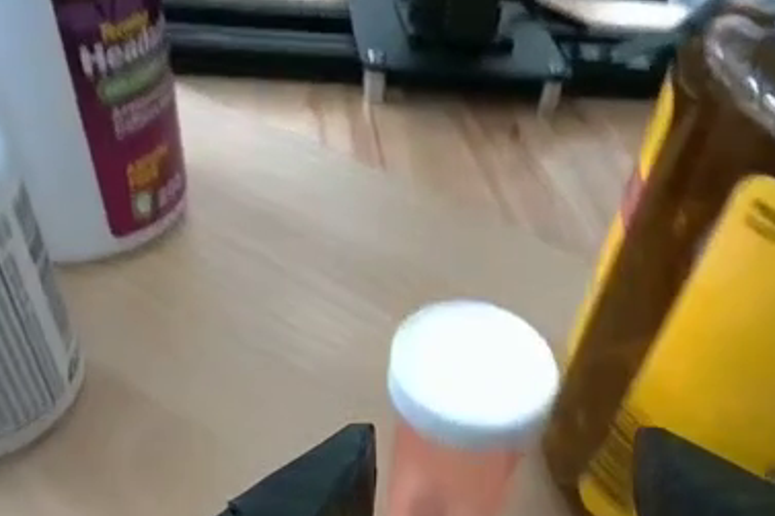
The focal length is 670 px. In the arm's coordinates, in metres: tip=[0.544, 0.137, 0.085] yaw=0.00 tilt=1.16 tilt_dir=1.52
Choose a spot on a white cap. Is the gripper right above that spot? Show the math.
White cap: pixel (473, 366)
Going straight down, the gripper lands at: (518, 457)
Gap right in the image ≈ -0.008 m
Gap up in the image ≈ 0.010 m
Image right, in the arm's axes = (cos(yaw), sin(yaw)) = (cos(0.00), sin(0.00)) = (1.000, 0.000)
Image up, in the arm's axes = (-sin(yaw), cos(yaw)) = (0.000, 1.000)
Move = gap right × image right + gap up × image up = -0.008 × (1.000, 0.000) + 0.010 × (0.000, 1.000) = (-0.008, 0.010) m
New position = tip + move = (0.544, 0.137) + (-0.008, 0.010) = (0.536, 0.147) m
Distance to move = √((-0.008)² + 0.010²) = 0.013 m
Lined up (within 0.02 m)? 0.013 < 0.02, so yes
